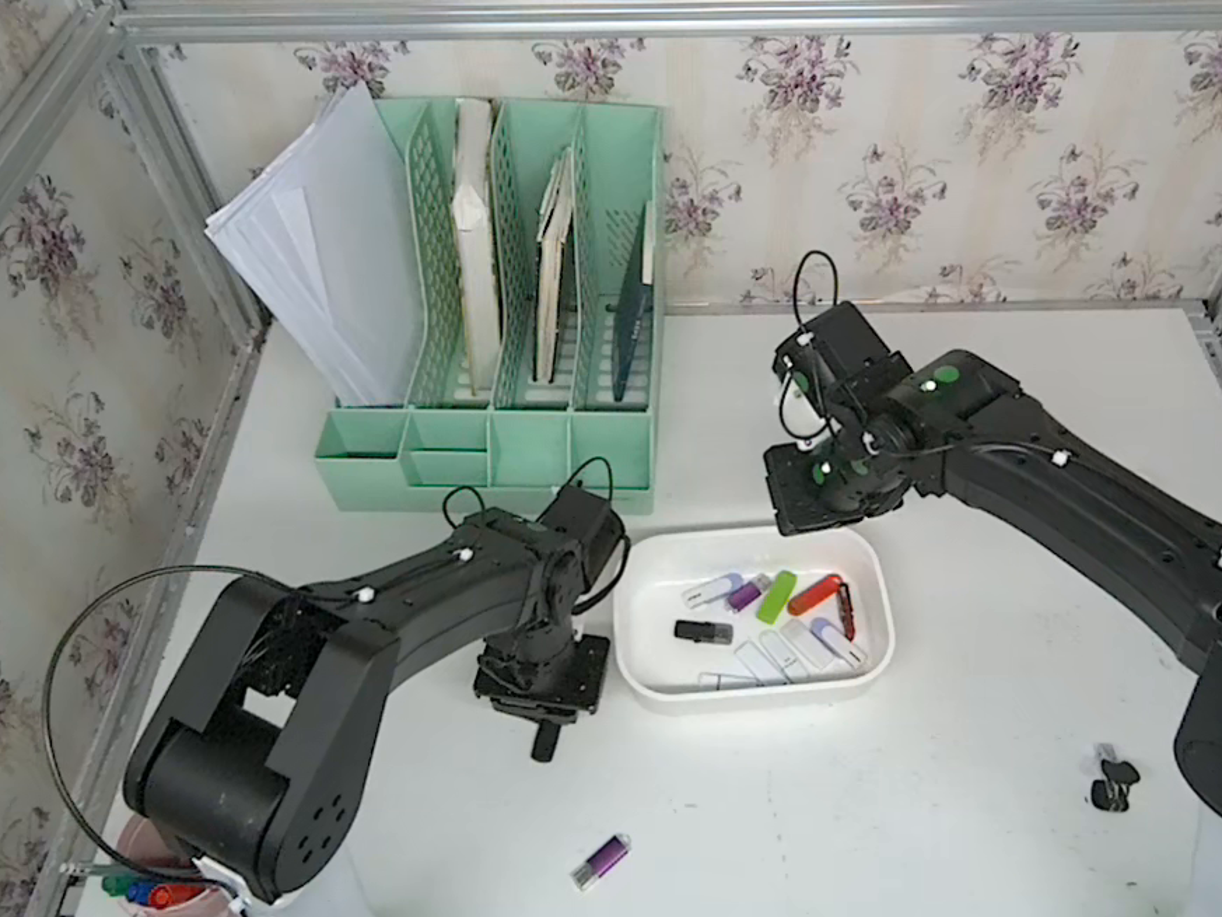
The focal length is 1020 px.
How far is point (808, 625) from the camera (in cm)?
96.3
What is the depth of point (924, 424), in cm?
60.4
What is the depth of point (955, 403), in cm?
61.5
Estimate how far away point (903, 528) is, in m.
0.974
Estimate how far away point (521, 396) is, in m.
1.156
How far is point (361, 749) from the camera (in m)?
0.491
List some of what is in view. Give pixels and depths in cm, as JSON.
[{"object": "white book in organizer", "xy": [480, 287], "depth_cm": 101.1}, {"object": "beige notebook in organizer", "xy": [552, 283], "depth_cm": 103.4}, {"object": "black small clip", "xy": [1107, 793], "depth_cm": 86.1}, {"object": "white paper stack", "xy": [352, 286], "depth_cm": 99.4}]
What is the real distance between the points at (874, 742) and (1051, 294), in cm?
63.4
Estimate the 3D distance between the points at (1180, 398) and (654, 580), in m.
0.646
